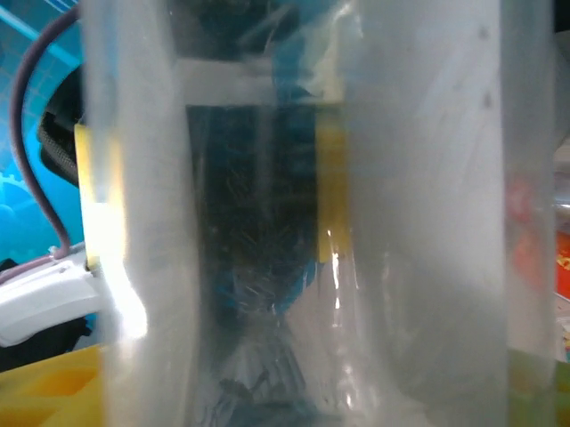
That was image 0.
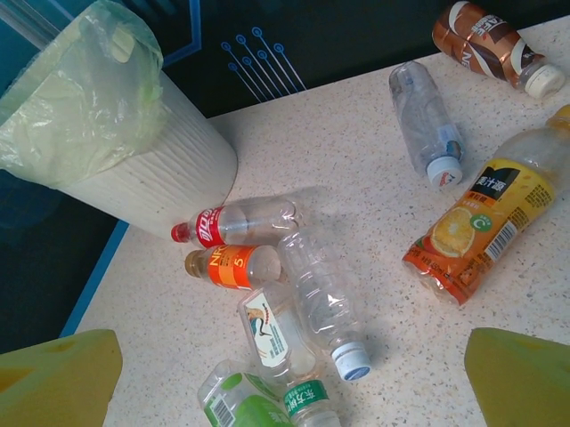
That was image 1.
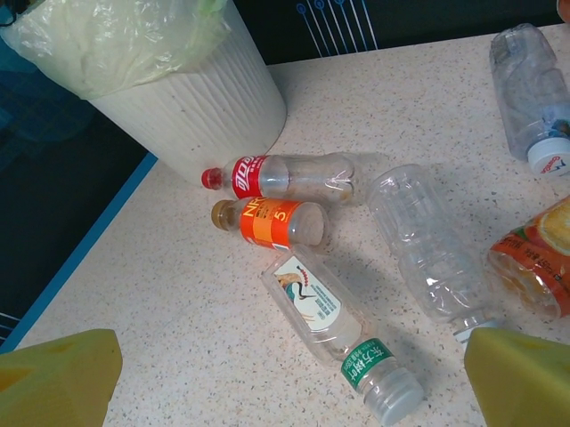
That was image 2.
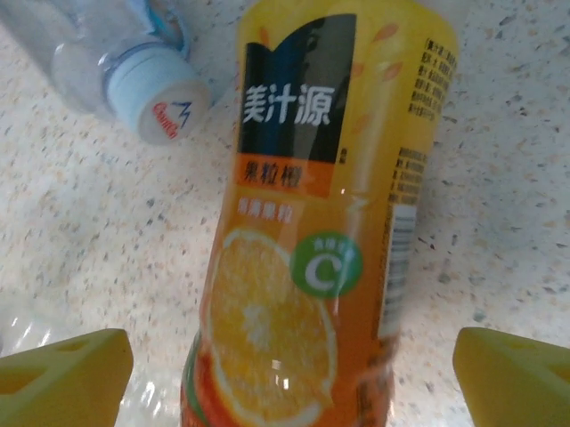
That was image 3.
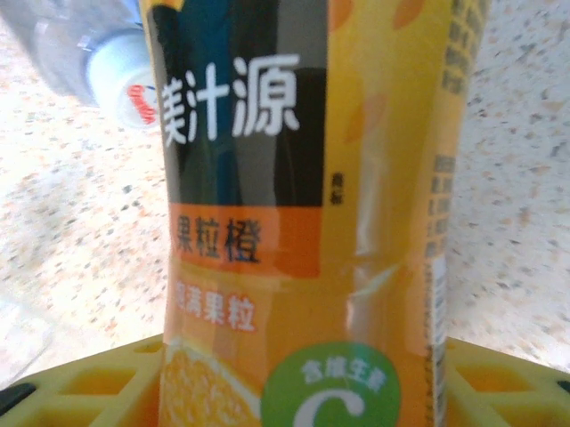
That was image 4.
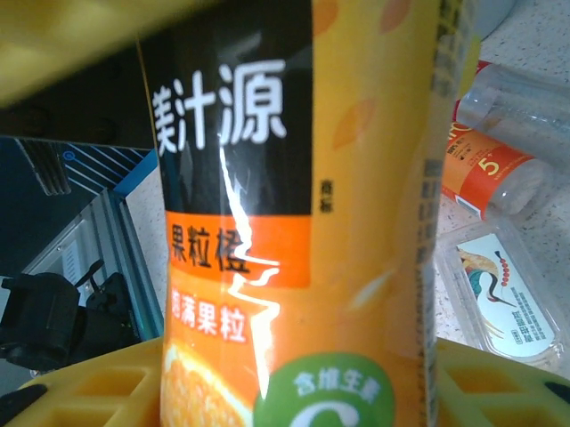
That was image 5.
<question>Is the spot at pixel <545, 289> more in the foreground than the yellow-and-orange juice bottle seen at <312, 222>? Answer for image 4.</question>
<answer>No.</answer>
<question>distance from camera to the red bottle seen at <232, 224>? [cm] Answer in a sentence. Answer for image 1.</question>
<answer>I'd say 47.1 centimetres.</answer>
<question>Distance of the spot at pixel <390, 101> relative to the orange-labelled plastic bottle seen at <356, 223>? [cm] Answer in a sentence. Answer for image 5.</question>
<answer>That's roughly 1.6 centimetres.</answer>
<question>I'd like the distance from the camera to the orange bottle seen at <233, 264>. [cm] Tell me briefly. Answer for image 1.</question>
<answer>Maybe 41.8 centimetres.</answer>
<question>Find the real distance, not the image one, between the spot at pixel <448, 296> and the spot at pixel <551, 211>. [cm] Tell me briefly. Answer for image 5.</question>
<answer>Somewhere around 10.5 centimetres.</answer>
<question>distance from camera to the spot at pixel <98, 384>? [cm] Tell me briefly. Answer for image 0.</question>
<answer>Close to 6.6 centimetres.</answer>
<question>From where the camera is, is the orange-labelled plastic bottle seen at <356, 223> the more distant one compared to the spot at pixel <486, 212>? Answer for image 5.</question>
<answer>No.</answer>
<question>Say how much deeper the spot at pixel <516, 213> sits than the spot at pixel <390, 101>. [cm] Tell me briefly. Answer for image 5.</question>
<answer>Approximately 23.5 centimetres.</answer>
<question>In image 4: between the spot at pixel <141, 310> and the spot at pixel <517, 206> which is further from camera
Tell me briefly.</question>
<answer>The spot at pixel <141, 310>, I'd say.</answer>
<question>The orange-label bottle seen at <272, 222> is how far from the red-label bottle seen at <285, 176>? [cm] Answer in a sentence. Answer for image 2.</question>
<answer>The distance is about 7.1 centimetres.</answer>
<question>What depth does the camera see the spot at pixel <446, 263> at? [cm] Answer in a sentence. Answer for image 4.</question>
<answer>It's roughly 12.2 centimetres from the lens.</answer>
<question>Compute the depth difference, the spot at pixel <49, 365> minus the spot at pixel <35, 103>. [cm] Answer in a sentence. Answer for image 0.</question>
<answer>I'd say -40.3 centimetres.</answer>
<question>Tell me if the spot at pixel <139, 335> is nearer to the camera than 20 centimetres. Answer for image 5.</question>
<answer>No.</answer>
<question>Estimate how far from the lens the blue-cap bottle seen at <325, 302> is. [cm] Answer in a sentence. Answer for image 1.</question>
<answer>I'd estimate 33.5 centimetres.</answer>
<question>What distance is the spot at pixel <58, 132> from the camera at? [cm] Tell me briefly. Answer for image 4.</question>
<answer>Maybe 18.2 centimetres.</answer>
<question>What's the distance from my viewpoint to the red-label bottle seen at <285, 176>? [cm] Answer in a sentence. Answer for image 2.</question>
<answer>The red-label bottle seen at <285, 176> sits about 40.8 centimetres away.</answer>
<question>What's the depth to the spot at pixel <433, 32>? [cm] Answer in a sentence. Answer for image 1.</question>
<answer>The spot at pixel <433, 32> sits about 44.5 centimetres away.</answer>
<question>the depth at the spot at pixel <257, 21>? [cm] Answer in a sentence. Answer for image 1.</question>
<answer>It's 55.0 centimetres away.</answer>
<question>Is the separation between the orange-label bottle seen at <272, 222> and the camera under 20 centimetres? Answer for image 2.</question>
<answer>No.</answer>
